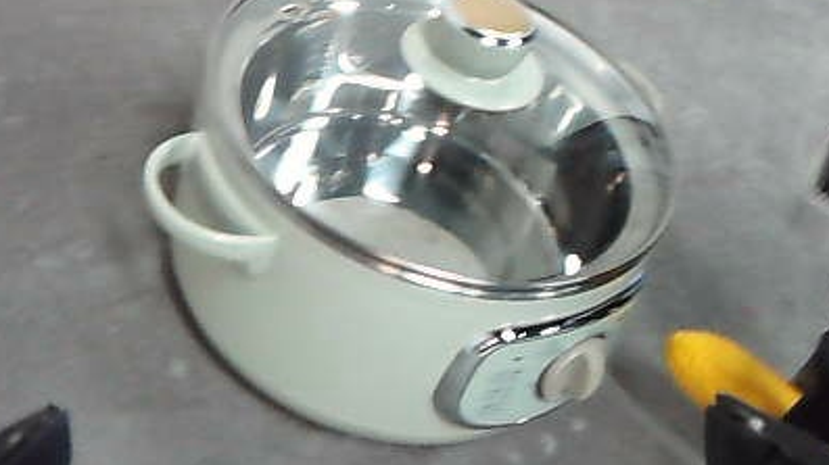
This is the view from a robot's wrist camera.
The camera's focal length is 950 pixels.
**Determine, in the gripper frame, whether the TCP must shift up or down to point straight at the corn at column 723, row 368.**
Down.

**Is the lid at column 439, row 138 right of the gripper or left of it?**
Right.

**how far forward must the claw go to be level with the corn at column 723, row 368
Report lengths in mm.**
328 millimetres.

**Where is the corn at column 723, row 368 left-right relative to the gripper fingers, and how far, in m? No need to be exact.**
0.17 metres right.

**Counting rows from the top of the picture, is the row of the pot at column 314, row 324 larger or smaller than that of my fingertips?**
Smaller.

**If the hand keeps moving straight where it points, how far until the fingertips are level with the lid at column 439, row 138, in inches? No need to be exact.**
17 inches.

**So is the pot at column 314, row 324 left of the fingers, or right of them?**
Left.

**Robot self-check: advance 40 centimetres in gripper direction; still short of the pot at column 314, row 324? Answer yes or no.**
No.

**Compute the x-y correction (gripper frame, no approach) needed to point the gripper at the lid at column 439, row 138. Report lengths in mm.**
30 millimetres right / 67 millimetres down.

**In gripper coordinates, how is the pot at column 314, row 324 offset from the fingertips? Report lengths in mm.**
33 millimetres left / 108 millimetres down / 261 millimetres forward.

